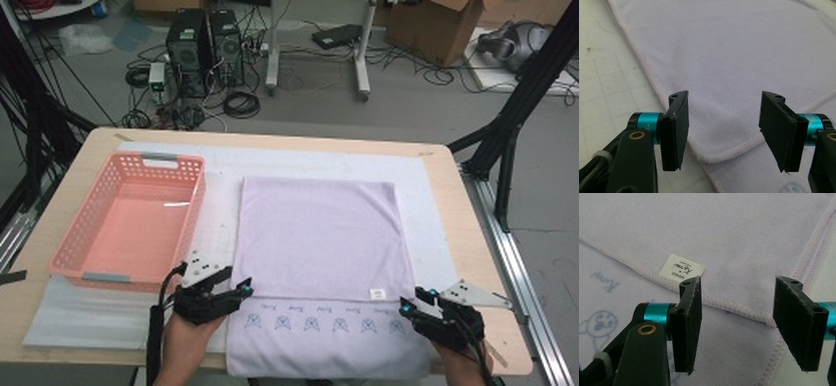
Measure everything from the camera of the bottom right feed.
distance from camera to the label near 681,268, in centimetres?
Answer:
15.8
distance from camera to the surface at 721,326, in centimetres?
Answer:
12.9
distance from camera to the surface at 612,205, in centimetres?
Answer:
21.7
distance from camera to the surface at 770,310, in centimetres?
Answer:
13.1
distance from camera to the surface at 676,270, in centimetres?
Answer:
15.8
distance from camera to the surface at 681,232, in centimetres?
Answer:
18.2
